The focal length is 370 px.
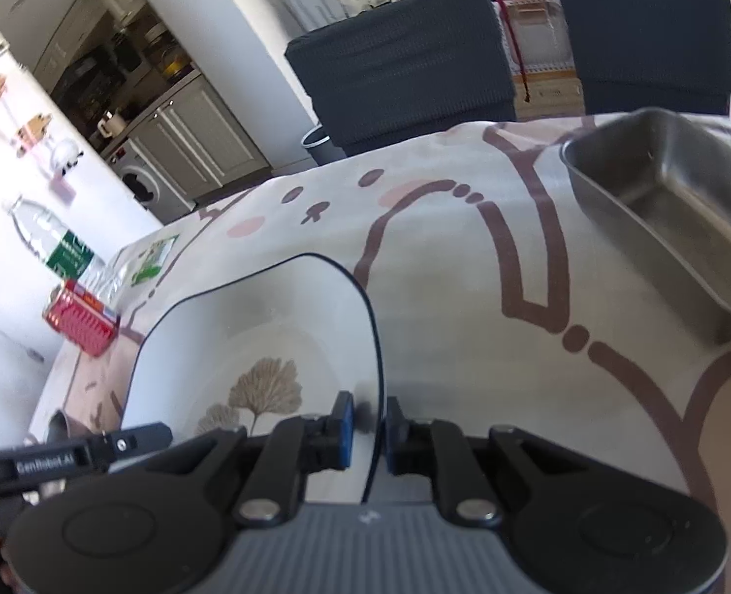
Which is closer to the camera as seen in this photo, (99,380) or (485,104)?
(99,380)

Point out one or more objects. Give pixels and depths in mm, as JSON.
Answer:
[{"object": "steel tray", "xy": [664, 207], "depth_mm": 167}]

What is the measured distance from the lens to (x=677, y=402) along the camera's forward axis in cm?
11.2

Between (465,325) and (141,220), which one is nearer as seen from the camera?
(465,325)

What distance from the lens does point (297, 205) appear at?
1.101 ft

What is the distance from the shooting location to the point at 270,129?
1.988m

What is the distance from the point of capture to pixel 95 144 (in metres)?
2.332

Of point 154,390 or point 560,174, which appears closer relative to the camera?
point 154,390

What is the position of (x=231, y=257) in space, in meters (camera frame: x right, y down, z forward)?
(-0.128, -0.039, 0.334)

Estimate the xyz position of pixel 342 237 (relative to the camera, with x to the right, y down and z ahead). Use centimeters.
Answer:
(-1.7, -4.5, 27.4)

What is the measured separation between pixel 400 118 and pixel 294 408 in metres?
0.638

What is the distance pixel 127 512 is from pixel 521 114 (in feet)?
6.420

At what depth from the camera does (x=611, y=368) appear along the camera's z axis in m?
0.137

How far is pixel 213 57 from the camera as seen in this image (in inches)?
62.29

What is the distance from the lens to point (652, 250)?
5.24 inches

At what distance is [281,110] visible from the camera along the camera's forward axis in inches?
73.17

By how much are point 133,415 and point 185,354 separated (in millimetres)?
54

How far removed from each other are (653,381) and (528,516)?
126 mm
